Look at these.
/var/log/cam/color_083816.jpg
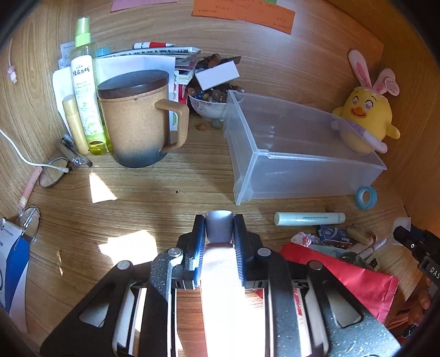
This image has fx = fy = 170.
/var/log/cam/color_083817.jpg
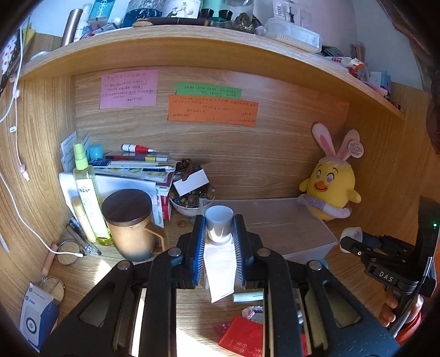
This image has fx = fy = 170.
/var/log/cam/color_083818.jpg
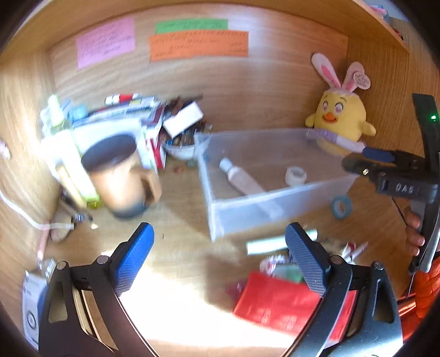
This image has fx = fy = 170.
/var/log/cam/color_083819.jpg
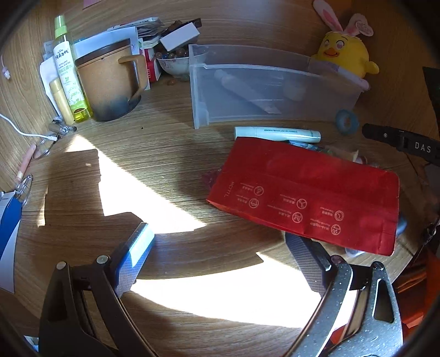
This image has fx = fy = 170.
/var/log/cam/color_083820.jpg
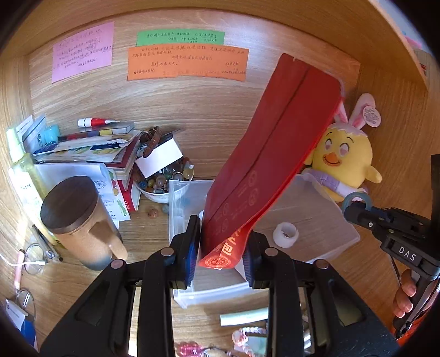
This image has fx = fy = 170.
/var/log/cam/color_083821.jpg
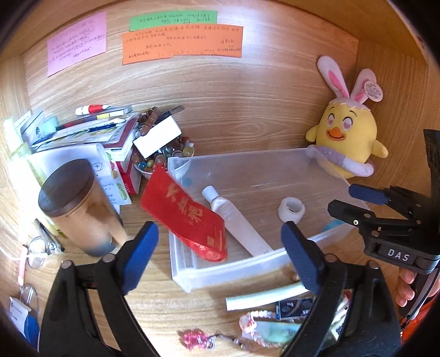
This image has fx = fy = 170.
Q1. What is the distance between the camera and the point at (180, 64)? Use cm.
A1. 23.4 cm

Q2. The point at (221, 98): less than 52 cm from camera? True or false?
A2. true

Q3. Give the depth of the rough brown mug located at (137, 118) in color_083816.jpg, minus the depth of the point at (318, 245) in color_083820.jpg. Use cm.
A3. -8.8 cm

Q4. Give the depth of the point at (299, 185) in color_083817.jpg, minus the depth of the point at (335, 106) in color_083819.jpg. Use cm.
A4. 30.3 cm

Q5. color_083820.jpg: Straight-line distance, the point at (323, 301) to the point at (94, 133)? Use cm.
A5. 31.8 cm

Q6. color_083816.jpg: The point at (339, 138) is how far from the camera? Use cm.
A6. 29.3 cm

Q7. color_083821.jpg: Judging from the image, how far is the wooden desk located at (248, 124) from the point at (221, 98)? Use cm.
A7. 8.2 cm

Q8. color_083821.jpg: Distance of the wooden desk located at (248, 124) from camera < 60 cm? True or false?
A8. true

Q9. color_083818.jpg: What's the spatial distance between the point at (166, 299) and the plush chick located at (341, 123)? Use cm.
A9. 45.6 cm

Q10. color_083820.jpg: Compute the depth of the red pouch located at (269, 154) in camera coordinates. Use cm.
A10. 6.7 cm

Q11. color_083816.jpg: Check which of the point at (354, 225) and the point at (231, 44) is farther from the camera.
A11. the point at (231, 44)

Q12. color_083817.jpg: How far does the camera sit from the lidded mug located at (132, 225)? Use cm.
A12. 21.8 cm

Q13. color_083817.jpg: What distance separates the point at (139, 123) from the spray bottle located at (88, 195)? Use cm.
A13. 20.6 cm

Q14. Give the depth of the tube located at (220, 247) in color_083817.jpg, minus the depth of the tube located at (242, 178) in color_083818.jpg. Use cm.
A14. -17.1 cm

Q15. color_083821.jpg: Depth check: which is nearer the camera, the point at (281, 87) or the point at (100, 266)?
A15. the point at (100, 266)

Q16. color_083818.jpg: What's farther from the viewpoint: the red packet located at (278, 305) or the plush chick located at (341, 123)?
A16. the plush chick

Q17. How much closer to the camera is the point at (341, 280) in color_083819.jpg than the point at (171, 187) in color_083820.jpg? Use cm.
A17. 17.6 cm

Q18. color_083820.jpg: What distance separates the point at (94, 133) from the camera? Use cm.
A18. 21.0 cm

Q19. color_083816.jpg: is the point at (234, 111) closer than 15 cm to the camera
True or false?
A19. false

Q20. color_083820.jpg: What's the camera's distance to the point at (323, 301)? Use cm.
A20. 4.1 cm

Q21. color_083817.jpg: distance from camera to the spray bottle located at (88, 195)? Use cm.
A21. 22.0 cm

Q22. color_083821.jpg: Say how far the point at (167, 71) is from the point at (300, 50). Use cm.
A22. 26.5 cm

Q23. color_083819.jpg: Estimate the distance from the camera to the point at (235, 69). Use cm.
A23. 13.9 cm

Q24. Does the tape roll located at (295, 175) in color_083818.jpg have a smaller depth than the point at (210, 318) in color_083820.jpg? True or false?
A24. false

